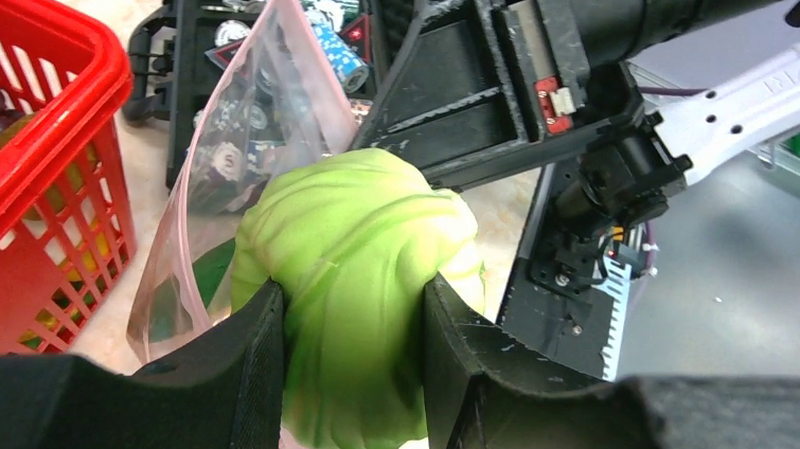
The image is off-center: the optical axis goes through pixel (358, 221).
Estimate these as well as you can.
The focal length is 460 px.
**Question:** What is the position of the cabbage in cm, measured from the camera along the axes x right, y up, z backward?
**Answer:** (-0.2, -0.3, -12.7)

